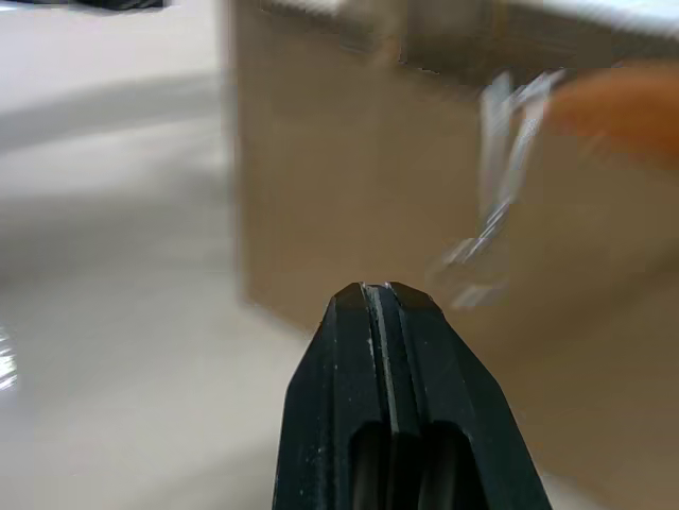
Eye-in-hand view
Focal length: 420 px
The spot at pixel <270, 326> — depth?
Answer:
It's about 19.4 cm away.
